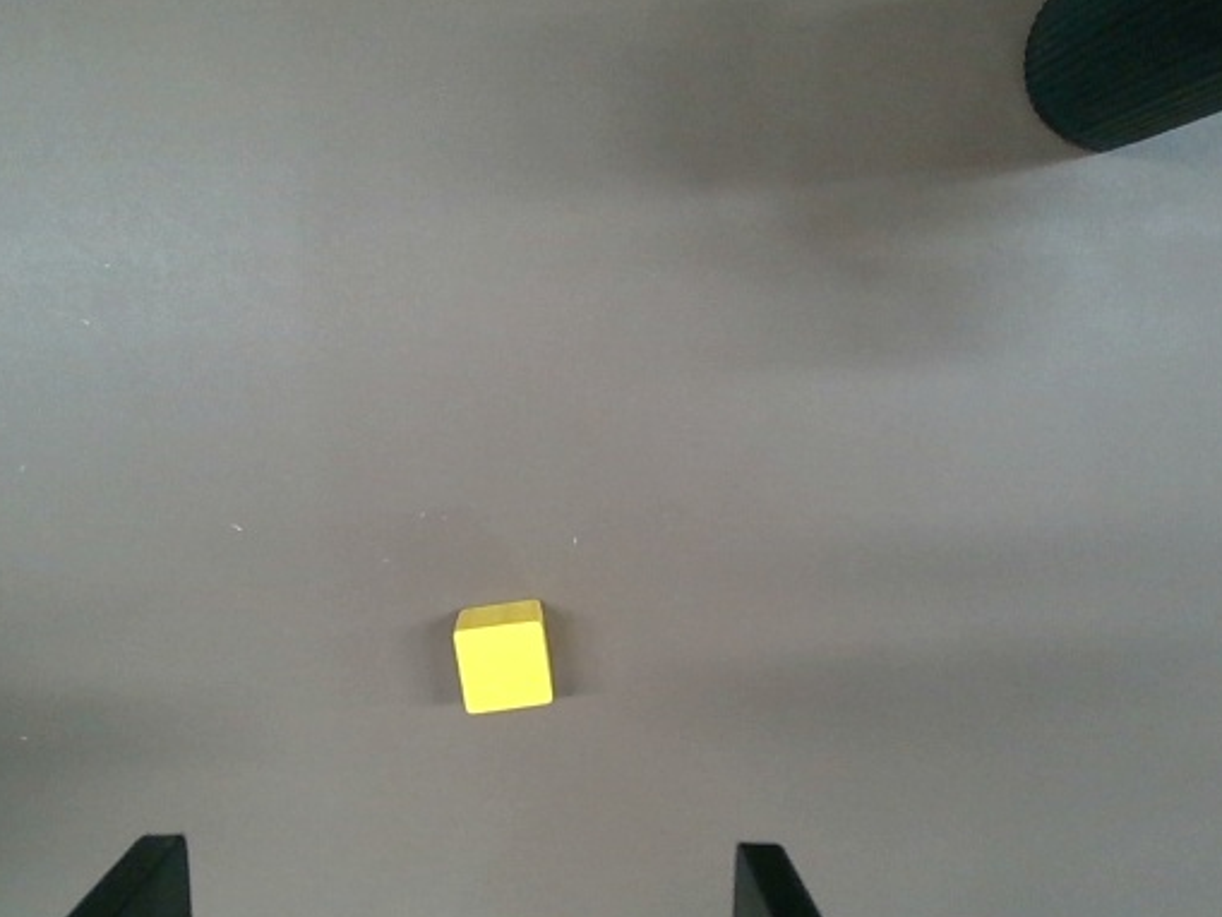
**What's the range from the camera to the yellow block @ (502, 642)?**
That's 51.1 cm.

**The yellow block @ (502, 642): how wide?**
4.8 cm, roughly.

